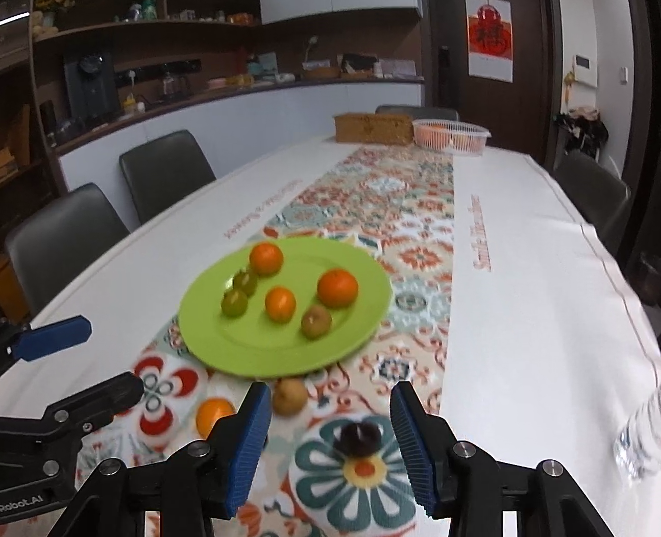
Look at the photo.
The distance from the camera to the brown fruit at (289, 396) is 20.7 centimetres.
From the lens, the green plate at (244, 356) is about 25.1 centimetres away.
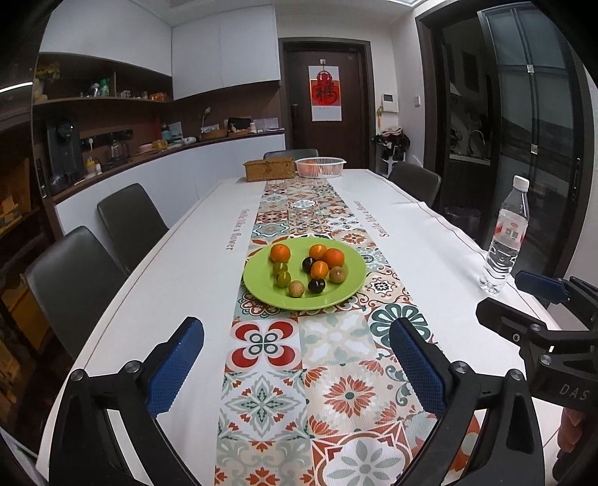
The distance from the camera to the table at (179, 261) is 49.7 centimetres.
From the lens, point (298, 385) is about 23.7 centimetres away.
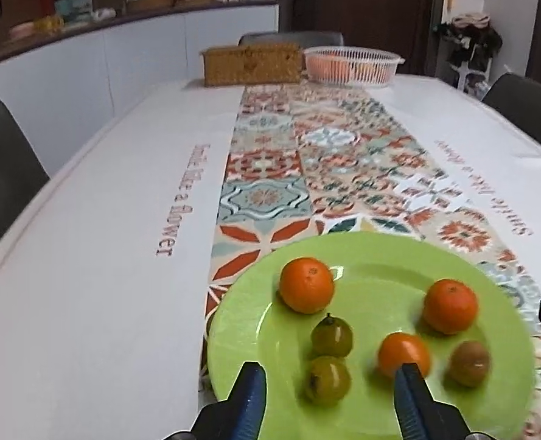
The distance from the camera to the patterned runner at (322, 156) is 50.9 centimetres.
From the lens, the green fruit at (327, 380) is about 18.9 centimetres away.
